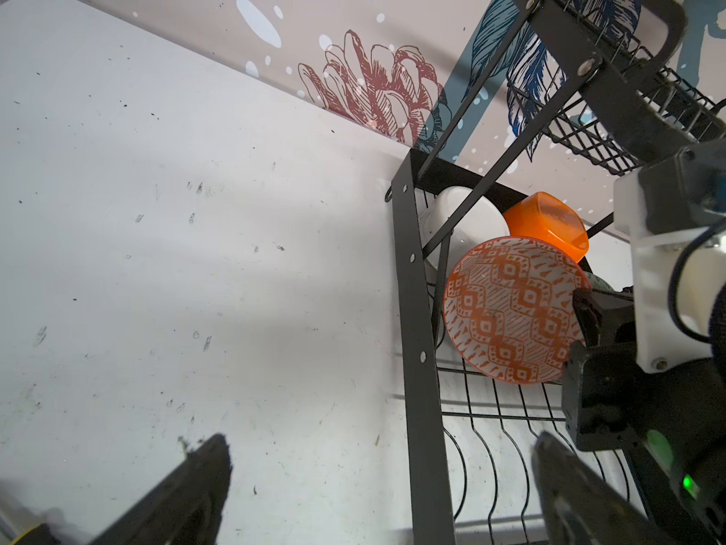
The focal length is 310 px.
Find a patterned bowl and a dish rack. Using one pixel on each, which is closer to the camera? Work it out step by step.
Patterned bowl: at (508, 313), depth ~ 28.8 cm
Dish rack: at (628, 119), depth ~ 14.9 cm
Depths: 14.9 < 28.8
Answer: dish rack
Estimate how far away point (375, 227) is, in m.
0.392
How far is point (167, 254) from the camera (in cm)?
26.9
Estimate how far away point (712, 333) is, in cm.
12.4
